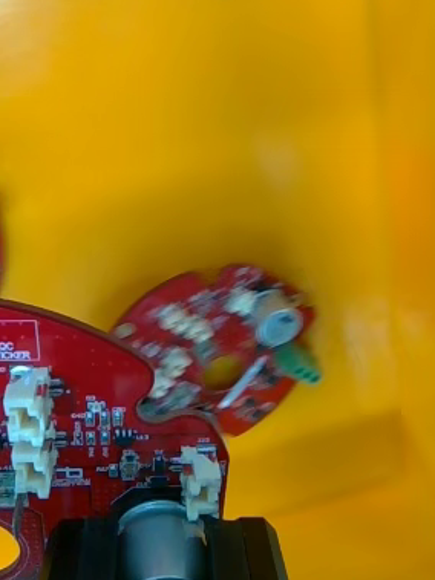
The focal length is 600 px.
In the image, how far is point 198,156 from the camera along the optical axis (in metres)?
0.216

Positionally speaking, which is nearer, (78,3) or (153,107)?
(78,3)

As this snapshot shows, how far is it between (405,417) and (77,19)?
223mm

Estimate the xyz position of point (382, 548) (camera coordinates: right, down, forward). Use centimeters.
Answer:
(7.6, 12.0, 29.3)

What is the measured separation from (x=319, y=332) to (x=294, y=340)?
16mm

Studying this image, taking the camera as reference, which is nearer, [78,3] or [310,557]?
[78,3]

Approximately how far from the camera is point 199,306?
0.228m

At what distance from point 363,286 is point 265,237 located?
0.051 m

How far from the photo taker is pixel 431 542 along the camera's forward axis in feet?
0.940

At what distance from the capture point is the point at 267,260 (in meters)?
0.242

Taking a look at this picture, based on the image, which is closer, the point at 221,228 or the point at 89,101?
the point at 89,101

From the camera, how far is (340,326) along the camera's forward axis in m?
0.265

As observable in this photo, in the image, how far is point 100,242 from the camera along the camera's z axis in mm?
222

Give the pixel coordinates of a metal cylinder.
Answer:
(164, 565)

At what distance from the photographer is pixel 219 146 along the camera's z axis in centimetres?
21.6

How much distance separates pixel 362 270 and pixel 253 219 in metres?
0.054

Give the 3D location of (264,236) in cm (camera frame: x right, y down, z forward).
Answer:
(1.8, -2.1, 23.7)

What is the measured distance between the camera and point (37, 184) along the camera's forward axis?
0.678 feet
